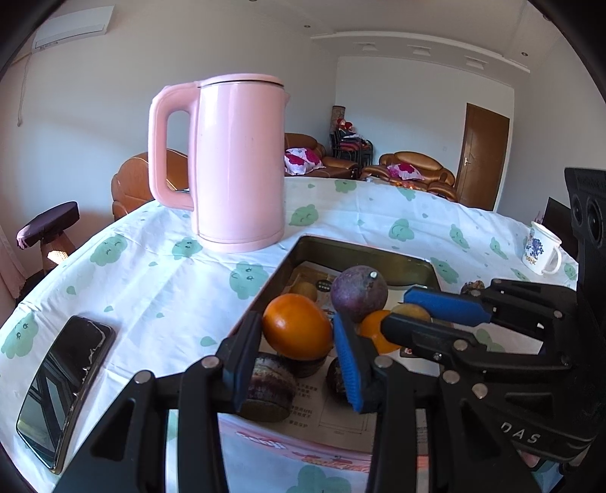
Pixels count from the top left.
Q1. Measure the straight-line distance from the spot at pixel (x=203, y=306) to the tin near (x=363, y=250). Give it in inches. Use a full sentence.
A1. Taking depth into account, the spot at pixel (x=203, y=306) and the tin near (x=363, y=250) are 6.8 in apart.

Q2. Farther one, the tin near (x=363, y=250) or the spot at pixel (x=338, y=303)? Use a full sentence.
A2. In terms of distance to the camera, between the tin near (x=363, y=250) and the spot at pixel (x=338, y=303) the larger belongs to the tin near (x=363, y=250).

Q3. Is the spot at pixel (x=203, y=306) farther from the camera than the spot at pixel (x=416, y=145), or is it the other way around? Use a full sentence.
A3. Depth comparison of the spot at pixel (x=203, y=306) and the spot at pixel (x=416, y=145): the farther is the spot at pixel (x=416, y=145).

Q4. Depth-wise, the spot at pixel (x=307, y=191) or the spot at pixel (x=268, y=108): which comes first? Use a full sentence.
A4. From the camera's viewpoint, the closer of the spot at pixel (x=307, y=191) and the spot at pixel (x=268, y=108) is the spot at pixel (x=268, y=108).

